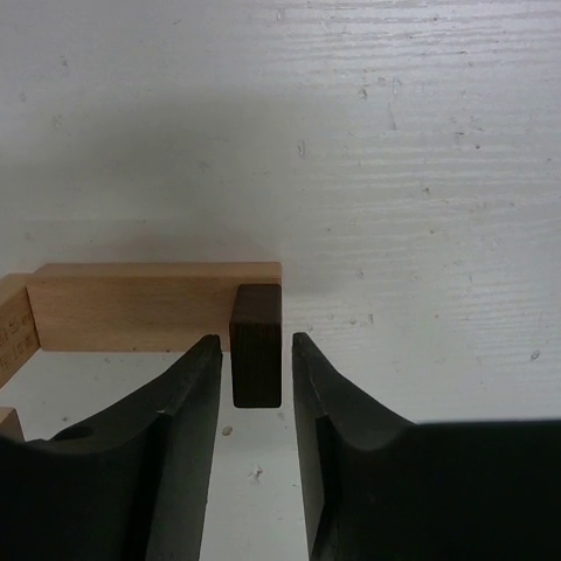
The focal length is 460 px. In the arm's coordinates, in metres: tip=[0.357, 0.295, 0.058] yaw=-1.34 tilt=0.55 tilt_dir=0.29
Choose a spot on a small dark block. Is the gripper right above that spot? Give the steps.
Small dark block: at (255, 330)
Spot straight below the gripper: (256, 343)
Offset right in the image ≈ 0.001 m
Offset up in the image ≈ 0.010 m
Image right, in the arm's axes = (cos(yaw), sin(yaw)) = (cos(-1.34), sin(-1.34)) = (0.229, -0.973)
Image up, in the arm's axes = (-sin(yaw), cos(yaw)) = (0.973, 0.229)
Move = offset right * image right + offset up * image up = 0.001 * (0.229, -0.973) + 0.010 * (0.973, 0.229) = (0.010, 0.001) m
Target = tip + move = (0.357, 0.295) + (0.010, 0.001) = (0.367, 0.296) m
Distance to move = sqrt(0.010^2 + 0.001^2) = 0.010 m
Lined up (within 0.02 m)? 0.010 < 0.02, so yes
